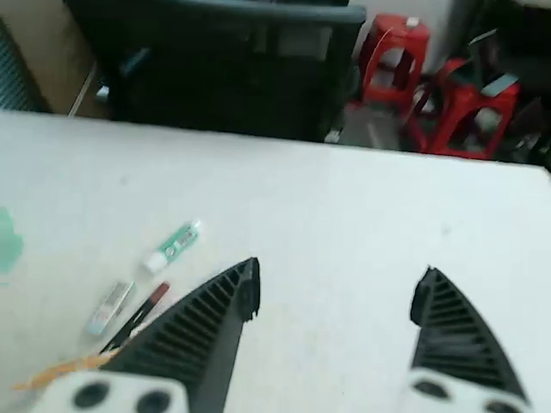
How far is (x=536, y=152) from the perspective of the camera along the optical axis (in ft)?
5.51

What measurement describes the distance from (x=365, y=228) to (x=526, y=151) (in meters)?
1.61

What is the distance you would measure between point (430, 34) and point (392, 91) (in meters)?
0.34

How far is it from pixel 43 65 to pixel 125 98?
0.66 metres

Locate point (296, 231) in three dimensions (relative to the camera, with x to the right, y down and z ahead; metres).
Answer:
(0.015, 0.030, 0.465)

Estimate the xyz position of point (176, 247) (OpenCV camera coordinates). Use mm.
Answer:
(-115, 43, 413)

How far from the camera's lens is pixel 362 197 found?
0.52 meters

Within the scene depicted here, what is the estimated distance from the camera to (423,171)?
22.51 inches

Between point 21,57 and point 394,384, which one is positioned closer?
point 394,384

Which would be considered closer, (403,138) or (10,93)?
(10,93)

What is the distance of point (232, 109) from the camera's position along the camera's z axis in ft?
2.27

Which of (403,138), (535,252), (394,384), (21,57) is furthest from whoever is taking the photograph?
(403,138)

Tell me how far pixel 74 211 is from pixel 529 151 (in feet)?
6.07

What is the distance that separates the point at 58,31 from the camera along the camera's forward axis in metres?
1.24

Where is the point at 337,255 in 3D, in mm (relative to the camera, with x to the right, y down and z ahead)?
(61, 56, 448)

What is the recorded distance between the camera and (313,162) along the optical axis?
0.56m

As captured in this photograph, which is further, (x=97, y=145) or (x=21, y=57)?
(x=21, y=57)

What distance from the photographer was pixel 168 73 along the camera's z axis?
0.62 metres

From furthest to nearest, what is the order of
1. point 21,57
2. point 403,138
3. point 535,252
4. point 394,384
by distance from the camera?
point 403,138 > point 21,57 > point 535,252 > point 394,384

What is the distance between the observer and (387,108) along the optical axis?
2036 mm

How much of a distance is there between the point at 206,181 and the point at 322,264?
18.8cm

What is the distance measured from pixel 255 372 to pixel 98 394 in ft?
0.97

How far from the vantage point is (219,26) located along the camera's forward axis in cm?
51.8
